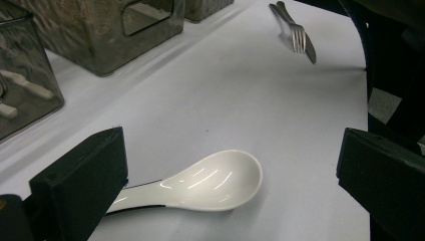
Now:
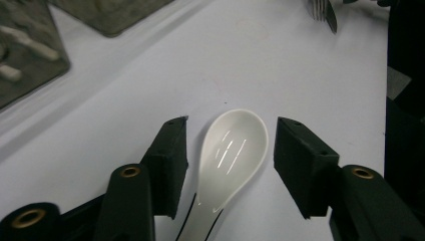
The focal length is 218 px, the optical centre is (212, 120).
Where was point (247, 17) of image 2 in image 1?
[230, 54]
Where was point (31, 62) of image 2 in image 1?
[27, 101]
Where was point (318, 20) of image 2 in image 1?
[298, 53]
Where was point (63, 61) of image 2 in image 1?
[58, 99]
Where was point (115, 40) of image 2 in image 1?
[107, 79]
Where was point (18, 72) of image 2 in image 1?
[15, 110]
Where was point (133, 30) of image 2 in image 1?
[124, 70]
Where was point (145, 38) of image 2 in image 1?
[135, 76]
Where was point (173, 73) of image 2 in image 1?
[159, 106]
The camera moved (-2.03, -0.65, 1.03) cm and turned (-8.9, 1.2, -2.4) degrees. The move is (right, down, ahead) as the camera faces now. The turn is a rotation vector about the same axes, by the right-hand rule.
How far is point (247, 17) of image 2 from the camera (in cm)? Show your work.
Match in image 1: (230, 54)
Lens distortion: small
Without the rotation = (230, 54) rotated by (8.9, -1.2, 2.4) degrees = (230, 16)
Shift in x = 230 - 247 = -17 px
Pixels from centre = 230 - 212 = 18 px
Depth = (focal length * move right - pixels from centre * move ahead) / shift = (218 * (-2.03) - 18 * 1.03) / (-17) = (-442.54 - 18.54) / (-17) = -461.08 / (-17) = 27.1 cm
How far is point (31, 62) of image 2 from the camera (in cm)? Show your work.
Match in image 1: (27, 101)
Lens distortion: small
Without the rotation = (27, 101) rotated by (8.9, -1.2, 2.4) degrees = (15, 57)
Shift in x = 15 - 31 = -16 px
Pixels from centre = 15 - 212 = -197 px
Depth = (focal length * move right - pixels from centre * move ahead) / shift = (218 * (-2.03) - (-197) * 1.03) / (-16) = (-442.54 - (-202.91)) / (-16) = -239.63 / (-16) = 15.0 cm
